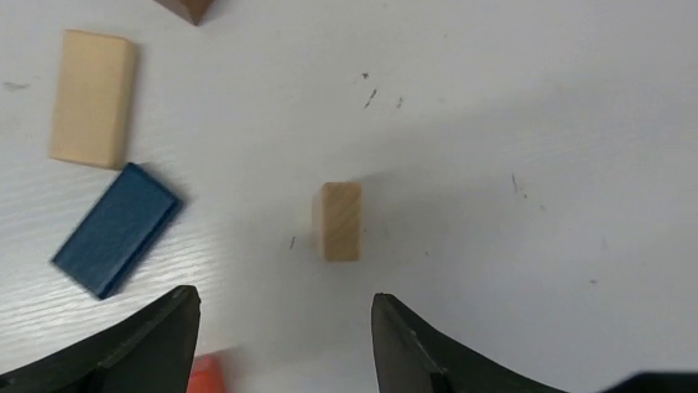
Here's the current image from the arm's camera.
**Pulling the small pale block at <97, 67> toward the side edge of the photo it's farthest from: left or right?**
right

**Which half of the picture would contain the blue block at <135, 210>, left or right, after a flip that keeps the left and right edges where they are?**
left

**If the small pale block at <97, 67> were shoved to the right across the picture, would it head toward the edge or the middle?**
the middle

